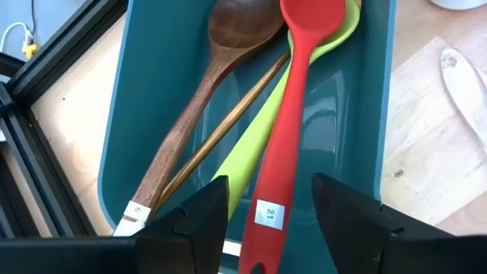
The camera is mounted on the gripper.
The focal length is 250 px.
Would 'it's to the right of the green spoon @ (237,167)' be a correct hint for locating the red spoon @ (313,16) in this photo? Yes
If depth keying removed only the more distant of the green spoon @ (237,167) and the wooden spoon @ (246,21), would the wooden spoon @ (246,21) disappear from the picture? Yes
Drawing a vertical divider line midway between the red spoon @ (313,16) and the green spoon @ (237,167), which side of it is the red spoon @ (313,16) on, left or right? Right
